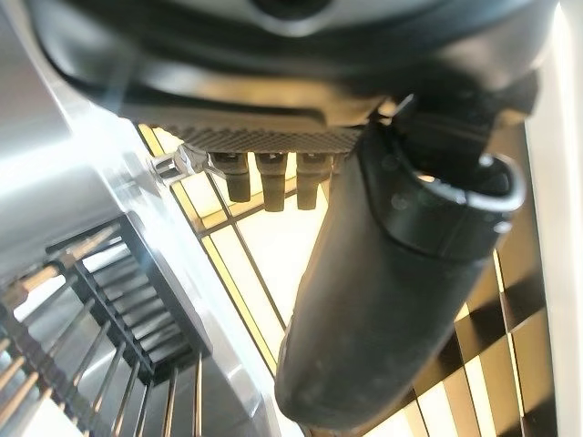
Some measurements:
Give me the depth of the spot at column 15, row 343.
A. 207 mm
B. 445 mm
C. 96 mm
A
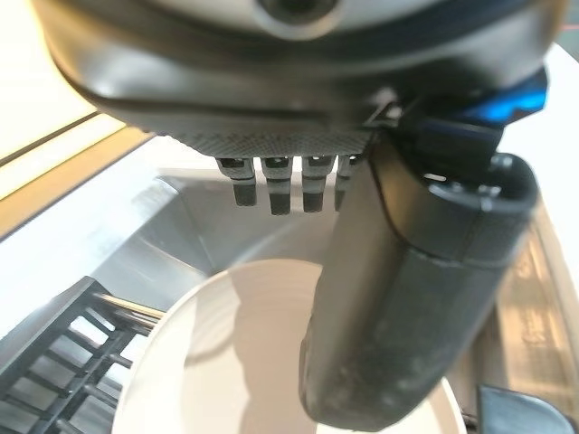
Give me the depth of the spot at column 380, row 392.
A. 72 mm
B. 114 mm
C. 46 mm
A
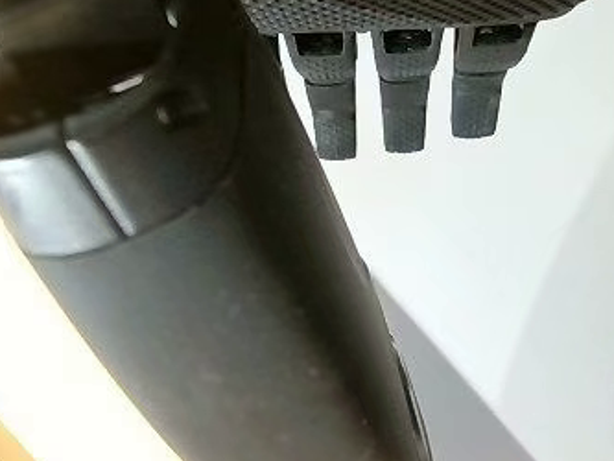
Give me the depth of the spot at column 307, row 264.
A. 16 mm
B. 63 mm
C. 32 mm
B
